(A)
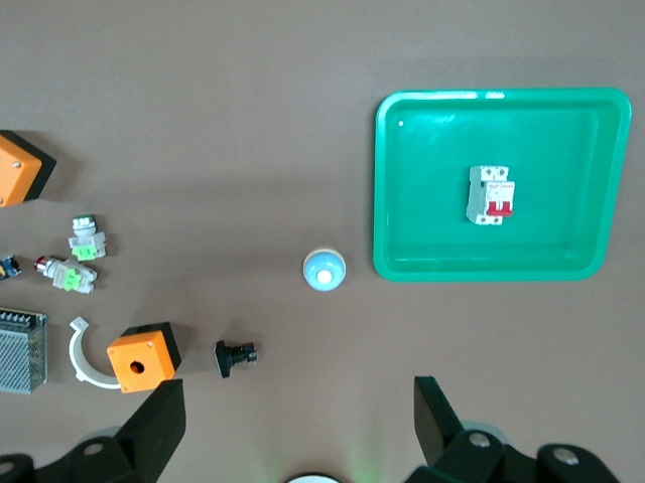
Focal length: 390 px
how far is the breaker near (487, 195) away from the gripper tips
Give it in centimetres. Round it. Approx. 42 centimeters
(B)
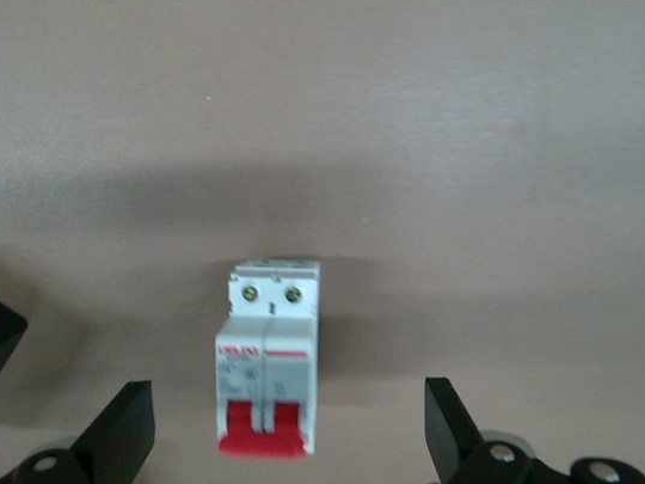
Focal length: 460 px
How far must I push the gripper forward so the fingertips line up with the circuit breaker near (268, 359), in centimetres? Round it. Approx. 1 centimeter
